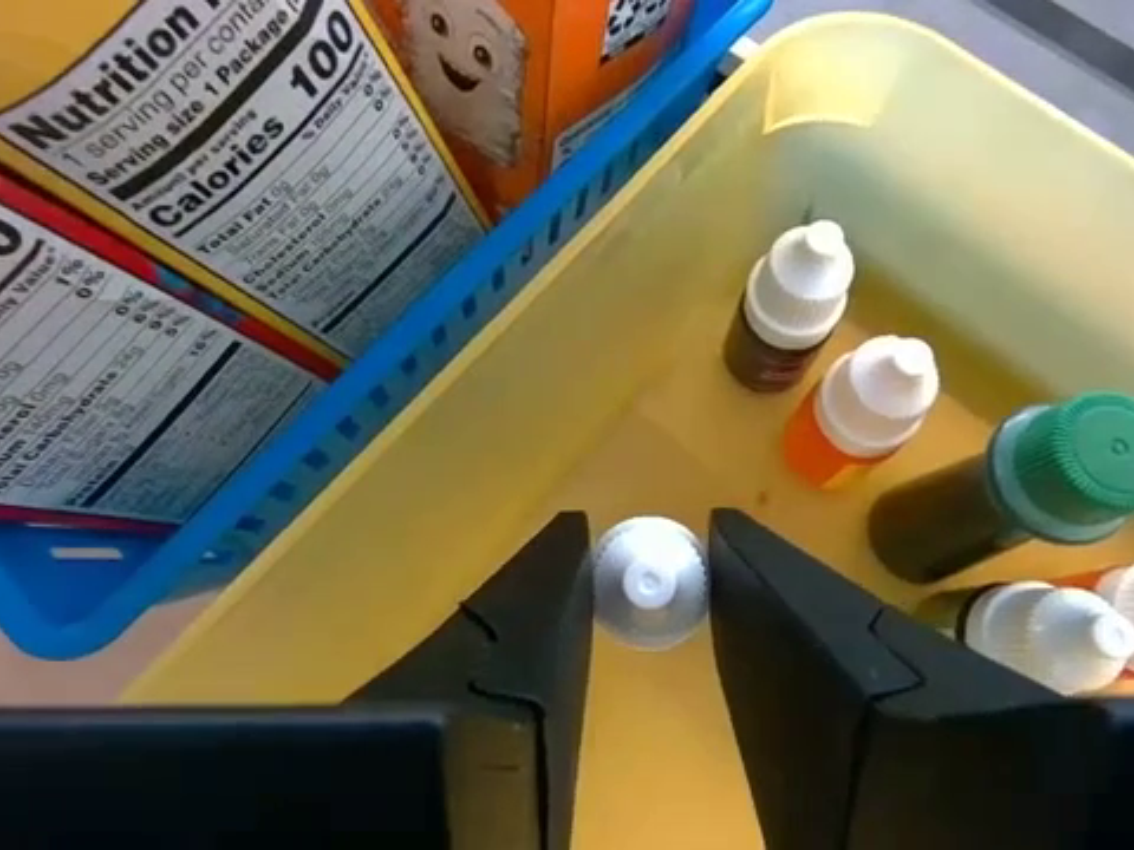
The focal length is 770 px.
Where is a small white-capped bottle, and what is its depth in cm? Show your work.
Pixel: (646, 553)
Edge pixels: (649, 518), (649, 648)
Span in the image = 648 - 518 = 130 px
Actual span ~ 1.7 cm
Depth = focal length * actual span / span in the image = 770 * 1.7 / 130 = 10.1 cm
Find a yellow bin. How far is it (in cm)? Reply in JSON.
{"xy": [1076, 279], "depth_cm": 12.0}
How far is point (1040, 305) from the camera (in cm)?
13.1
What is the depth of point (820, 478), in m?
0.151
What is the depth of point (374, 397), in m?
0.109
